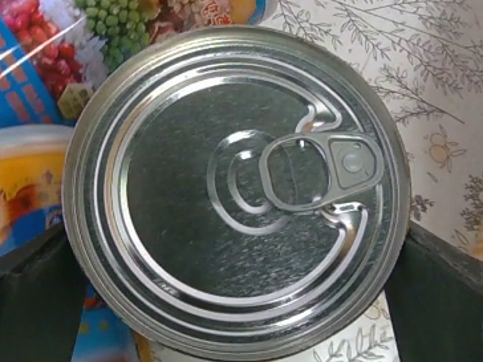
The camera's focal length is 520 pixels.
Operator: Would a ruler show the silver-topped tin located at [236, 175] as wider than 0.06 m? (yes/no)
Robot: Yes.
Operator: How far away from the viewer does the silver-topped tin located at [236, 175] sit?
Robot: 129 mm.
